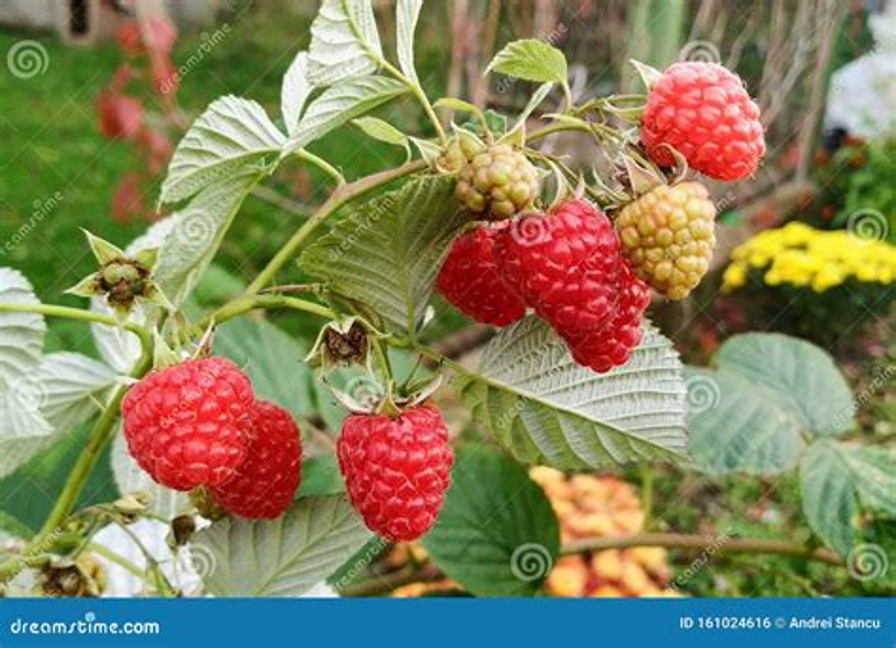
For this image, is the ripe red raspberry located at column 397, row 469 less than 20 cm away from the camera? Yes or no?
No.

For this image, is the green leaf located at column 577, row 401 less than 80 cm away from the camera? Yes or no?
Yes.

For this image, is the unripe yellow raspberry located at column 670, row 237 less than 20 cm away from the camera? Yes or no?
No.

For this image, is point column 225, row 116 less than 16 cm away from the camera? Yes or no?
No.

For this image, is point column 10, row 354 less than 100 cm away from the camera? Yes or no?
Yes.

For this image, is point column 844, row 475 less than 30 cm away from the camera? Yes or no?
No.

